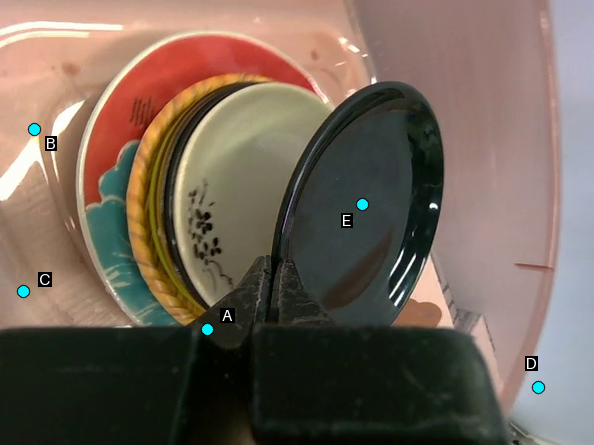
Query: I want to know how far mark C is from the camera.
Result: 196 mm
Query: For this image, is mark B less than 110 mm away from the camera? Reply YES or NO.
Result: NO
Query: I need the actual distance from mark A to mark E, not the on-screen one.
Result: 140 mm
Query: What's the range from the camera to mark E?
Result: 200 mm
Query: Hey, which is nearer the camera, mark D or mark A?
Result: Mark A
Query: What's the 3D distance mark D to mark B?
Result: 737 mm
